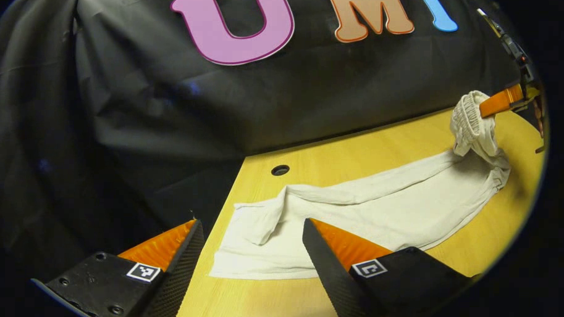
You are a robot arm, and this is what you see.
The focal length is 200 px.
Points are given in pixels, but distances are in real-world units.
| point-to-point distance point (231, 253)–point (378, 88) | 24.3 inches |
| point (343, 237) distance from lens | 4.5 inches |
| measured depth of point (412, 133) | 20.3 inches |
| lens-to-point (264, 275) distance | 10.4 inches |
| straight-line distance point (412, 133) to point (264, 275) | 22.7 inches |
